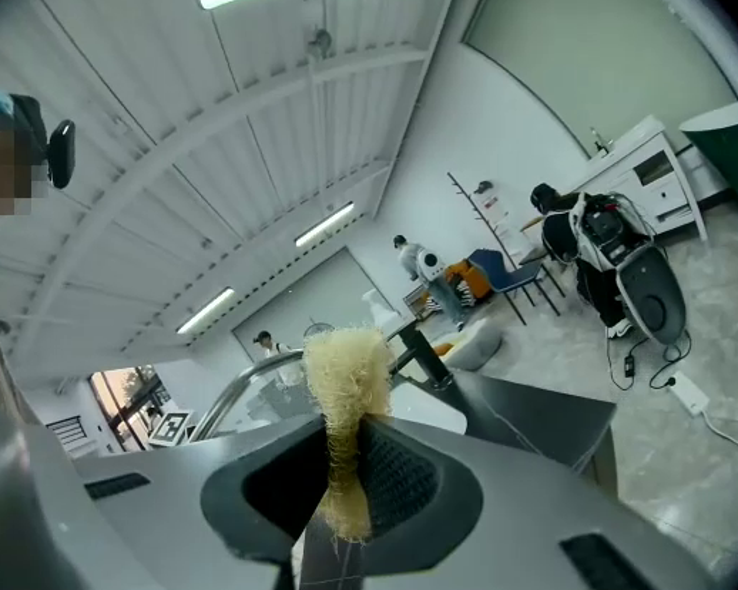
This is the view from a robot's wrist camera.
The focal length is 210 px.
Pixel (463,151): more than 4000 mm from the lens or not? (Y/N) N
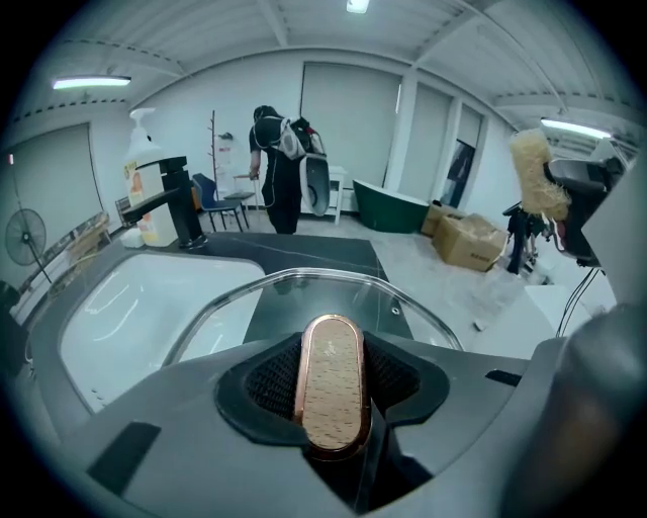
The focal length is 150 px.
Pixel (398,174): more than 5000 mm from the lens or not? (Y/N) N
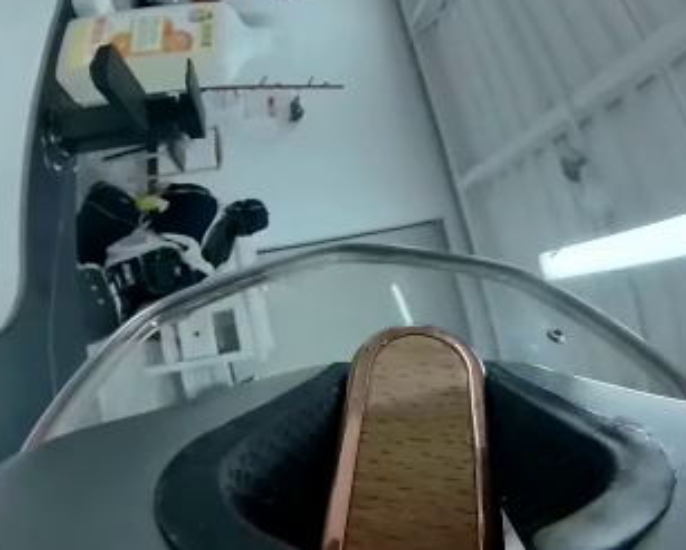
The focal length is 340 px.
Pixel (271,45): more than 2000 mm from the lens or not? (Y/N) Y
